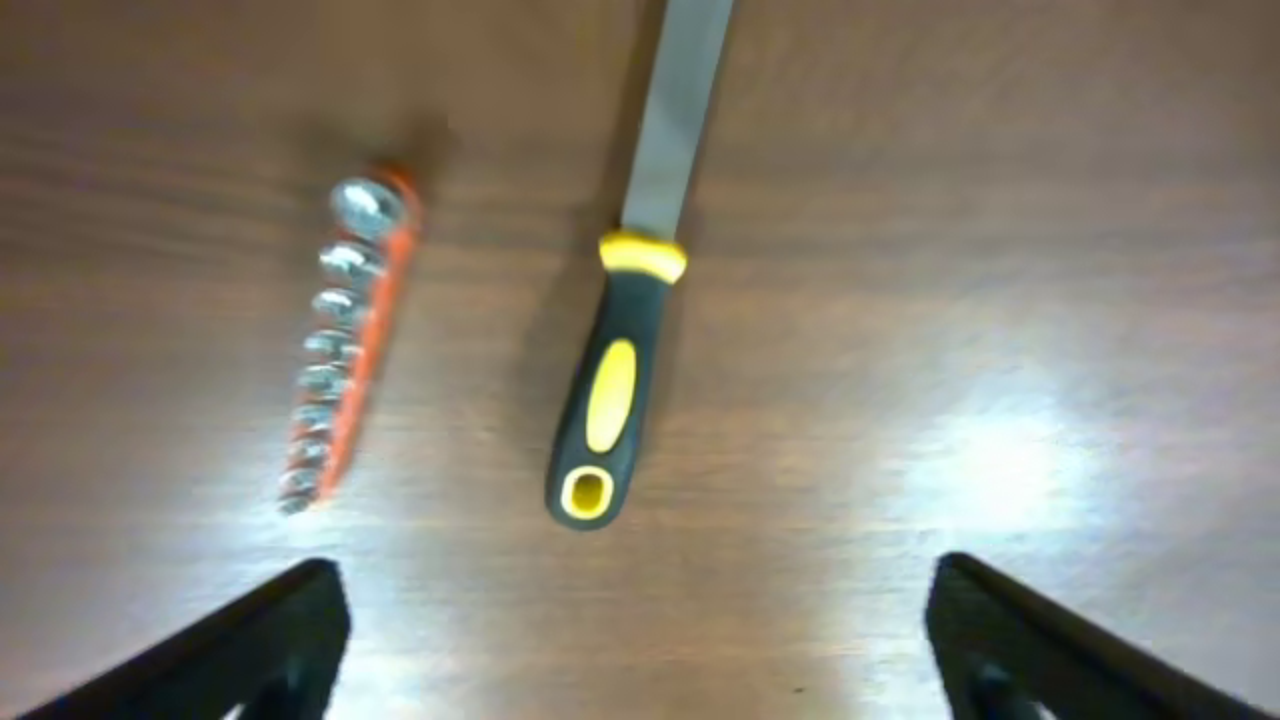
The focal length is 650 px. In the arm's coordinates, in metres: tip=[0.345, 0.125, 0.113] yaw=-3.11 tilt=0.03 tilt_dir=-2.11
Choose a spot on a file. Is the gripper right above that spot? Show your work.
File: at (623, 381)
Spot straight below the gripper: (633, 321)
Error right in the image ≈ -0.004 m
Error up in the image ≈ -0.019 m
Image right, in the arm's axes = (cos(yaw), sin(yaw)) = (cos(-3.11), sin(-3.11)) = (-1.000, -0.032)
Image up, in the arm's axes = (-sin(yaw), cos(yaw)) = (0.032, -1.000)
Move = error right × image right + error up × image up = -0.004 × (-1.000, -0.032) + (-0.019) × (0.032, -1.000) = (0.003, 0.019) m
Target = tip + move = (0.345, 0.125) + (0.003, 0.019) = (0.348, 0.144) m
Distance to move = √(0.003² + 0.019²) = 0.019 m
Lined up (within 0.02 m)? 0.019 < 0.02, so yes
